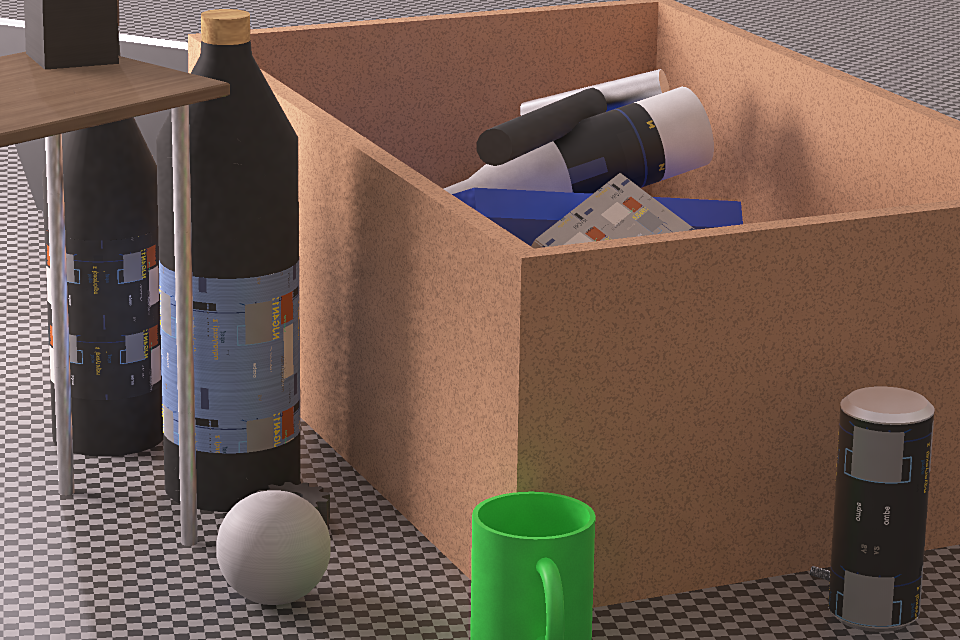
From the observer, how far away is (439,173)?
2.121 metres

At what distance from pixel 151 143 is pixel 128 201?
45.7 centimetres

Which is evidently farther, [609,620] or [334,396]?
[334,396]

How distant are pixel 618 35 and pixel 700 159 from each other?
0.225 m

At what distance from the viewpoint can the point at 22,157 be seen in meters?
2.289

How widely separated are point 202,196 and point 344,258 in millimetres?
140

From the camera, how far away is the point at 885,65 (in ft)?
9.587

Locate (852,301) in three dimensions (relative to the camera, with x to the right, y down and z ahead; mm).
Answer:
(219, -11, 1597)

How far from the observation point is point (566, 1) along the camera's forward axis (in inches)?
126.55

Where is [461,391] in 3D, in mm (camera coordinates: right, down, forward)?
(-11, 42, 1601)

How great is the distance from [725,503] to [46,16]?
1.620ft

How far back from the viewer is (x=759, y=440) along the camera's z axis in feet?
5.248

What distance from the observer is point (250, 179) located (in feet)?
5.416

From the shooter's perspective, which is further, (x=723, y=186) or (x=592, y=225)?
(x=723, y=186)

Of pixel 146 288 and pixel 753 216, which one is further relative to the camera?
pixel 753 216

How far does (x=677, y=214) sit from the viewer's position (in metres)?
1.900

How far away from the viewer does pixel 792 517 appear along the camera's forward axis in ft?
5.335
